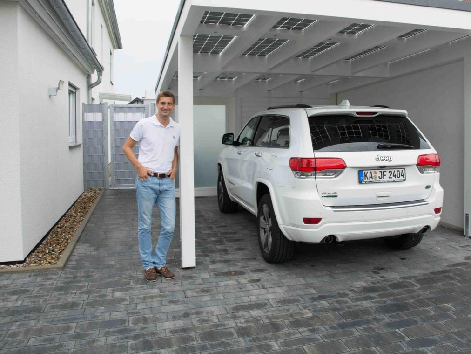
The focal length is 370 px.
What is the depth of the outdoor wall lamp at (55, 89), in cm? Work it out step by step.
Opposite edges: (48, 94), (64, 82)
Physical size: about 31.6 cm
Size in pixels = sqrt((64 - 48)^2 + (94 - 82)^2) = 20 px
Distance = focal length * physical size / size in pixels = 370 * 31.6 / 20 = 584.6 cm
